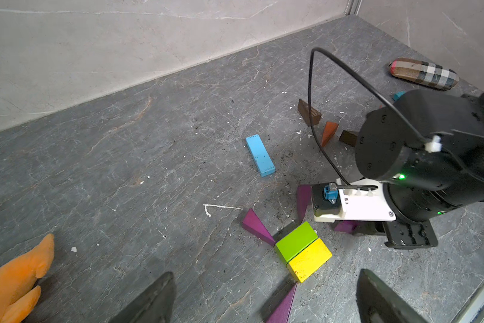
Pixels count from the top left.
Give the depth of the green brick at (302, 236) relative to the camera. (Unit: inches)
It's 11.7 in away.
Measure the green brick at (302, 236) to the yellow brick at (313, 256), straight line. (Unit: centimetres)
Best guess: 3.0 cm.
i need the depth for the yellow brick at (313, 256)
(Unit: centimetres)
It's 28.5 cm away.
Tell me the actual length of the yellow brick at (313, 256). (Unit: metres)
Maybe 0.062 m.
